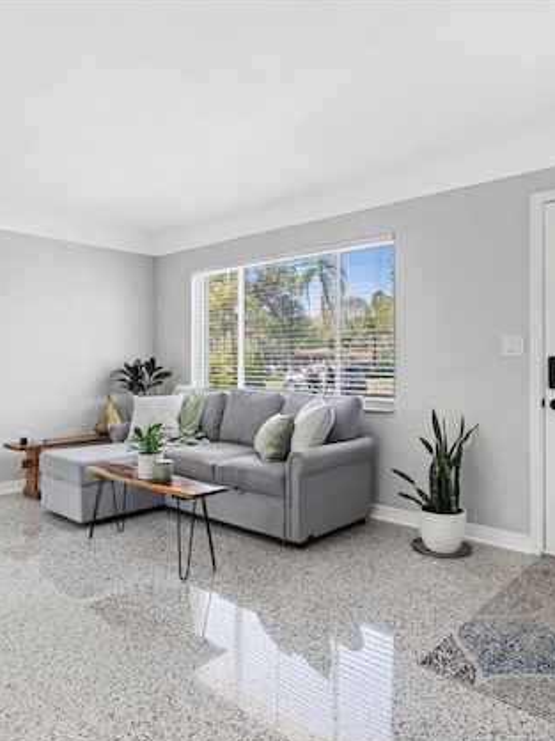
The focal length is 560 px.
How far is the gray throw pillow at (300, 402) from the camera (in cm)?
439.1
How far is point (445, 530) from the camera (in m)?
3.34
